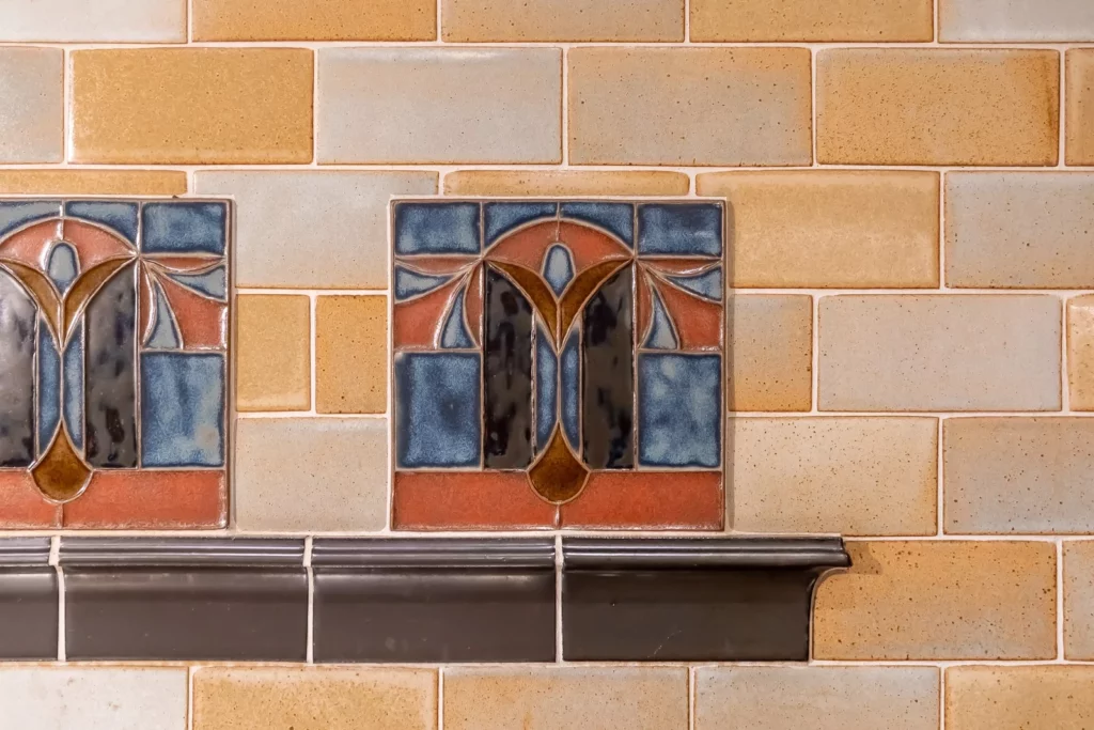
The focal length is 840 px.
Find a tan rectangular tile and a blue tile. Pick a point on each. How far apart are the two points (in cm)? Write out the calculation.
Tan rectangular tile: at (940, 602), depth ≈ 52.2 cm
Blue tile: at (438, 409), depth ≈ 51.7 cm
Offset in the image plane ≈ 33.3 cm
Depth offset = 52.2 − 51.7 = 0.5 cm
Distance = √(offset in the image plane² + depth offset²) = √(33.3² + 0.5²) = 33.3 cm
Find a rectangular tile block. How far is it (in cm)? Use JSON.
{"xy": [689, 105], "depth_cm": 52.1}
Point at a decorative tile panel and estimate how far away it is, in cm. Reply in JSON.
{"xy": [556, 363], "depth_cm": 51.5}
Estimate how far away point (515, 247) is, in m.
0.517
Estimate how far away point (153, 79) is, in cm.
52.0
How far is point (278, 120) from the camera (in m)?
0.519
